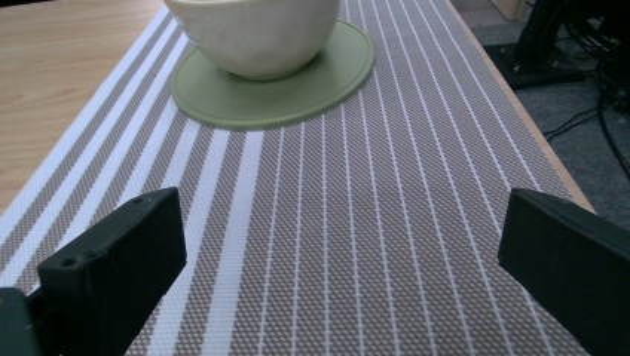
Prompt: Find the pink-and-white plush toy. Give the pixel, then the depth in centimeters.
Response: I don't see the pink-and-white plush toy anywhere in the frame.

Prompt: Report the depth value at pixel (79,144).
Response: Around 22 cm.

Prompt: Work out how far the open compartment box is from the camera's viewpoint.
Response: This photo doesn't show any open compartment box.

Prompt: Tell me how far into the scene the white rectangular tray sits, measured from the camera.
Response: I can't tell, because I don't see any white rectangular tray.

